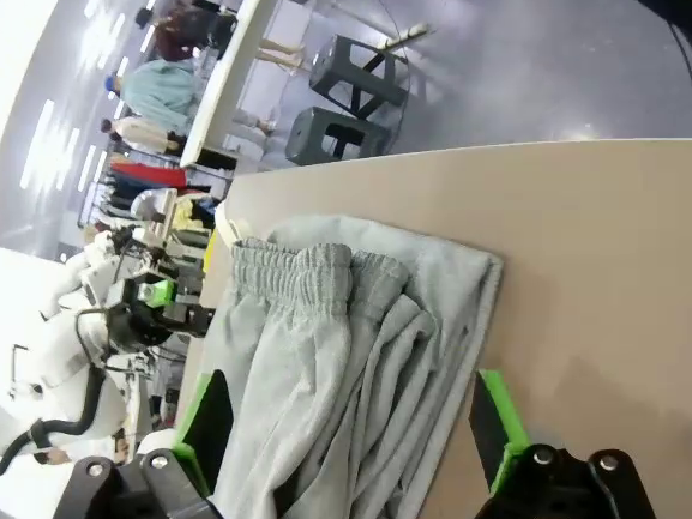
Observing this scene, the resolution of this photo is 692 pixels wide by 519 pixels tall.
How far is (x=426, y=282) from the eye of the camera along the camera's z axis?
0.250m

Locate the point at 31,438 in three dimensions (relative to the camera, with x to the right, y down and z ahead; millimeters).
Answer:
(-457, 258, 475)

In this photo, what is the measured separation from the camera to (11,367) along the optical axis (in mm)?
2037

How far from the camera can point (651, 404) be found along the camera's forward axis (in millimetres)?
123

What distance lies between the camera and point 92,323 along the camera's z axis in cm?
49.3

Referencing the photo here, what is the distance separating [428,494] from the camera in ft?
0.680

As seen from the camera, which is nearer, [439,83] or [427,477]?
[427,477]

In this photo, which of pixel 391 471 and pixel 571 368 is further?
pixel 391 471

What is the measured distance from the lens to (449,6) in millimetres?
1865

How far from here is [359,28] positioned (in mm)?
2761

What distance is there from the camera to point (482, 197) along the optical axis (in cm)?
22.8

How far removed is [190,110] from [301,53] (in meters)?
1.182

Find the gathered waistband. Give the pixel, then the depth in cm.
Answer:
(310, 275), 23.6 cm

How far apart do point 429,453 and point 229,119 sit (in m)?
1.765

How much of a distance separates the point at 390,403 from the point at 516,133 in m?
1.358

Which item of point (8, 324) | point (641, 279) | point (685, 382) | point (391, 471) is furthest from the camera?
point (8, 324)

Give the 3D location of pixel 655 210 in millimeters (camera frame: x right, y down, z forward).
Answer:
(119, -19, 138)

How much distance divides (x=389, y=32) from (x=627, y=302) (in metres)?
2.418
